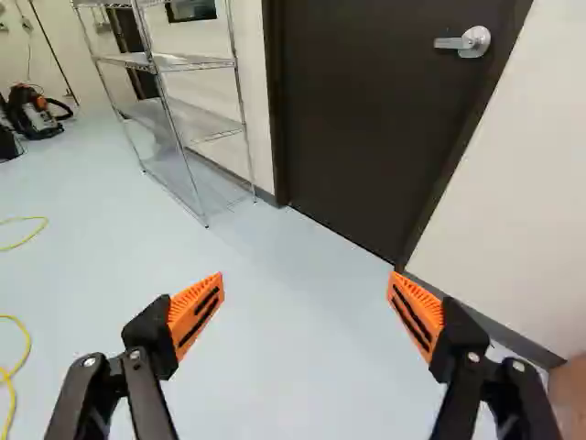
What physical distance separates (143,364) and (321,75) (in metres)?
1.182

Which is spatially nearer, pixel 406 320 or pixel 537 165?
pixel 406 320

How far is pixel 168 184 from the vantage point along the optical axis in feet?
6.188

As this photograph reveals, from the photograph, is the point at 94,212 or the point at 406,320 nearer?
the point at 406,320

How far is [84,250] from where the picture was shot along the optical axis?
51.35 inches

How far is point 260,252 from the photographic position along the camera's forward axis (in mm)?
1331

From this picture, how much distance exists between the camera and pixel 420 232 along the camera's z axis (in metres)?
0.974

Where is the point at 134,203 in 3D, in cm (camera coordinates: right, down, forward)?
(-129.2, -19.6, 168.2)

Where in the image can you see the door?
(376,119)

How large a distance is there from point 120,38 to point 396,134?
4.445m

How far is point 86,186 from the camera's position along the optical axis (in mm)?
1862

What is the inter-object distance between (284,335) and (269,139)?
1.115 m

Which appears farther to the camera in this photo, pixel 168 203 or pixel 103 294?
pixel 168 203

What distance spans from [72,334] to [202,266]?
1.956 feet

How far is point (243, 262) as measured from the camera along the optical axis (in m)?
1.272

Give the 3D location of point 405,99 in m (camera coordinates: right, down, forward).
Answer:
(0.386, -0.482, 0.806)

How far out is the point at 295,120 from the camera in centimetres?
123.3

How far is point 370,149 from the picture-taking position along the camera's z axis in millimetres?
1004
